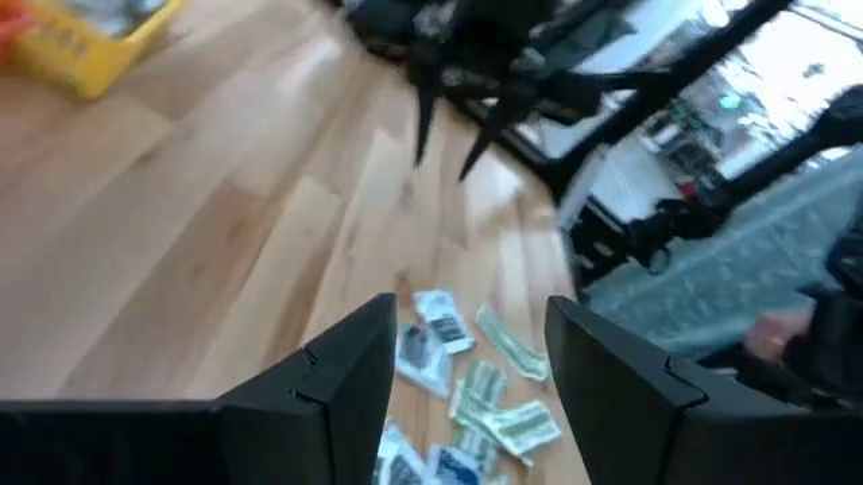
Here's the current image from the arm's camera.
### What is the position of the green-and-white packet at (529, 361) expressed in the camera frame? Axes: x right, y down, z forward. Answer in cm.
[8.9, 10.7, 40.7]

